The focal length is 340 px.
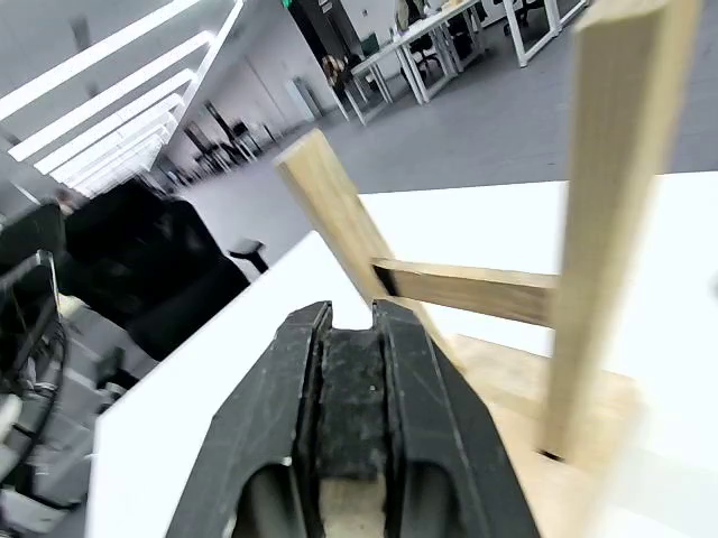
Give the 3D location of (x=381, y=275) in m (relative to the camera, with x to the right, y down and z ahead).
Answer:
(0.019, -0.011, 0.231)

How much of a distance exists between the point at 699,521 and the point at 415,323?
8.45 inches

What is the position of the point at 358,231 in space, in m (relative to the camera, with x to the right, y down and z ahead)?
(0.003, -0.040, 0.228)

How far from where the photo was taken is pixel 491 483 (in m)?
0.053

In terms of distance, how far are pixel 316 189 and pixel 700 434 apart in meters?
0.263

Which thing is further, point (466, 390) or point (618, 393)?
point (618, 393)

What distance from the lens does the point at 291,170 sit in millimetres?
206

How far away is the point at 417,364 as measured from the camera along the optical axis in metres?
0.065

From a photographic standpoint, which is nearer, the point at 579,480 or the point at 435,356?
the point at 435,356

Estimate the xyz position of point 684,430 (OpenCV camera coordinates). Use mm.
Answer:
(190, 81, 194)

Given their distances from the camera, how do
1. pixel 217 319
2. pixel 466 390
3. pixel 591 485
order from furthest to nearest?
1. pixel 217 319
2. pixel 591 485
3. pixel 466 390

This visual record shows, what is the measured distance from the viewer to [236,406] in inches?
2.55

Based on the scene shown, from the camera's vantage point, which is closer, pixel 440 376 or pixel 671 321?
pixel 440 376

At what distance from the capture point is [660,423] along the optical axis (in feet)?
0.667

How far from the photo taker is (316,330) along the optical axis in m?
0.074

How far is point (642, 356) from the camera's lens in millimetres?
235

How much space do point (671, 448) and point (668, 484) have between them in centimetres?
2.0

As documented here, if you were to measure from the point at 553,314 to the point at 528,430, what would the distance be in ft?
0.378

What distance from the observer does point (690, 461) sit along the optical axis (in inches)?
7.27

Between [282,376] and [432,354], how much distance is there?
0.030 meters

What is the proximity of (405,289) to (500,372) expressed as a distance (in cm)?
10.3

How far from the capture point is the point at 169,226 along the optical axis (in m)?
1.271

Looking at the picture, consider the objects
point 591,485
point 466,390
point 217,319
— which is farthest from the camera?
point 217,319
